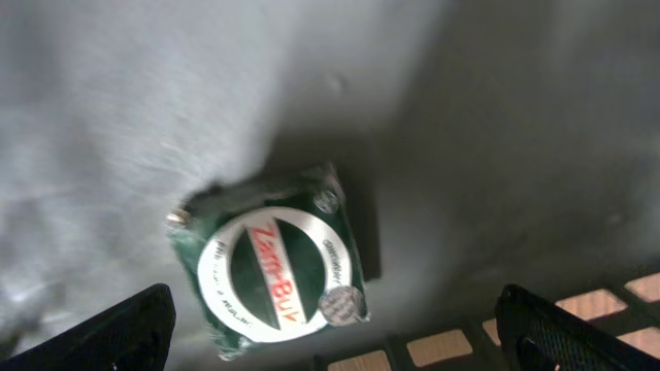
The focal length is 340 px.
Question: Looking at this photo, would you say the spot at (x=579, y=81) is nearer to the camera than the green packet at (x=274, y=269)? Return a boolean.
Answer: False

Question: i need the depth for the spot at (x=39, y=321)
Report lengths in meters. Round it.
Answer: Roughly 0.14 m

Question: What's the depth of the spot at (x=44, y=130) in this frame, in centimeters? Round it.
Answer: Roughly 12 cm

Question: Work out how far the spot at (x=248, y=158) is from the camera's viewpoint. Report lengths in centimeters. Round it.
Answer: Roughly 13 cm

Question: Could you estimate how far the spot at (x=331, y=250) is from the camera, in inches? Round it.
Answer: Roughly 5 in

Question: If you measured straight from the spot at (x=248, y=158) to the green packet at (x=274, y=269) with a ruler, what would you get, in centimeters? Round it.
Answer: Roughly 4 cm

